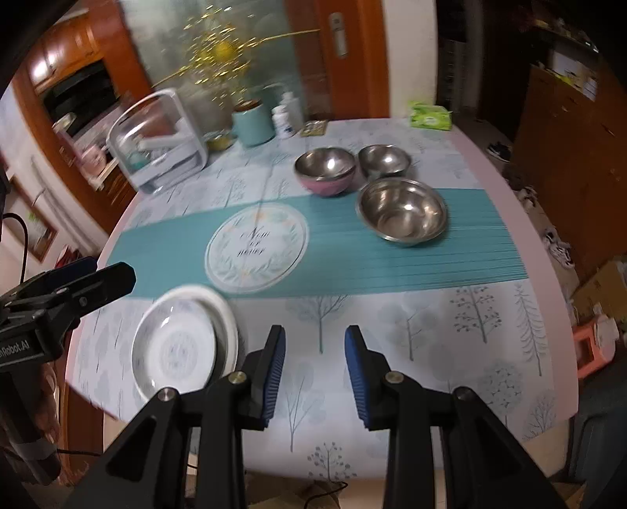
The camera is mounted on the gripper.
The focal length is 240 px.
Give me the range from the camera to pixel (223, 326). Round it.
13 inches
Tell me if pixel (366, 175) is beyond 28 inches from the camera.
No
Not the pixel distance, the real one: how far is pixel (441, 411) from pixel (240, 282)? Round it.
14 inches
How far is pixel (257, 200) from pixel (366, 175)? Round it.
9 inches
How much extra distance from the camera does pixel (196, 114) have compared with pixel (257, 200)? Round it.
7 inches
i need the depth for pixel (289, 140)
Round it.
25 inches
